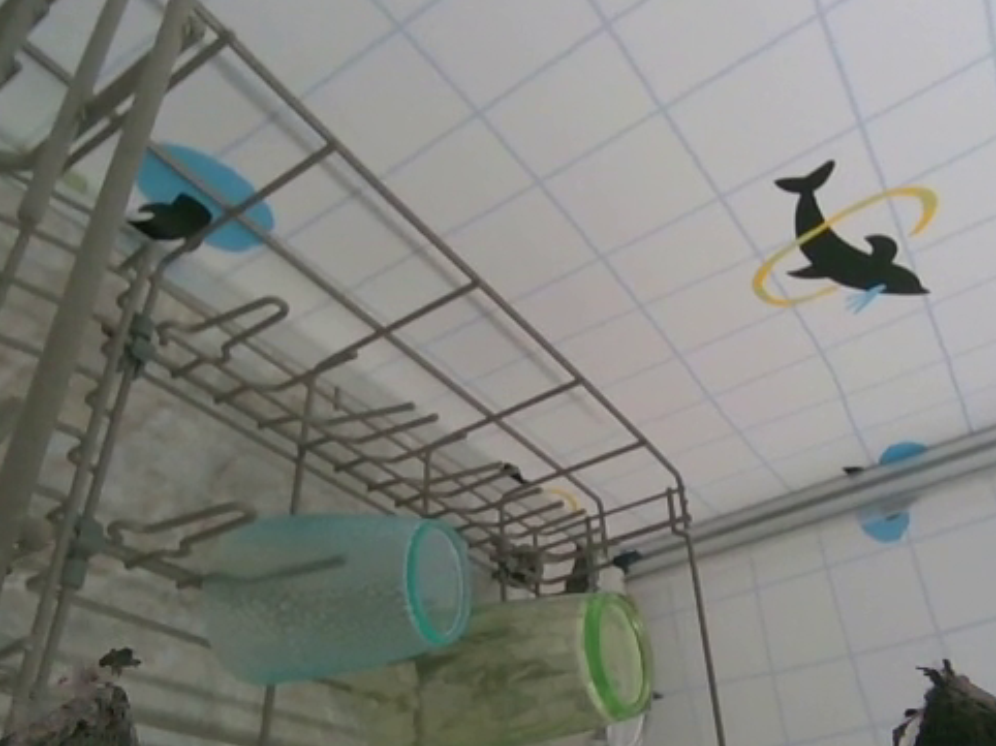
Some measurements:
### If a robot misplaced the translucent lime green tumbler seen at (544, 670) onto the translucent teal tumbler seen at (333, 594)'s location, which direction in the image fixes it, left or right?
right

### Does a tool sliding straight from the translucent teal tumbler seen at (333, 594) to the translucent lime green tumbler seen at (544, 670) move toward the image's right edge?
yes

